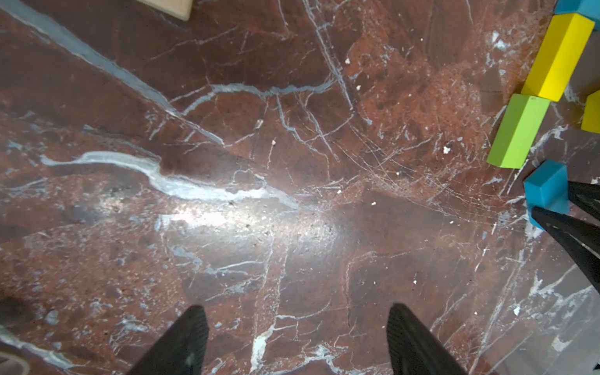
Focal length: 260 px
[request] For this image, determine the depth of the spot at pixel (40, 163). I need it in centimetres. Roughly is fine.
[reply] 11
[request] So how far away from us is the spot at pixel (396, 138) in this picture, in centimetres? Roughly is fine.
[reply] 17
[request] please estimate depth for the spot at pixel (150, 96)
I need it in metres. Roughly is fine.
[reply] 0.12
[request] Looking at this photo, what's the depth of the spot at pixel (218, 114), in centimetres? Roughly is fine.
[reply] 13
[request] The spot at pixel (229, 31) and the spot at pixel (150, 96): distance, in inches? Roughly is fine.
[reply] 2
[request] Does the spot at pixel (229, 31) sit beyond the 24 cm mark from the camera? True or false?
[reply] False.
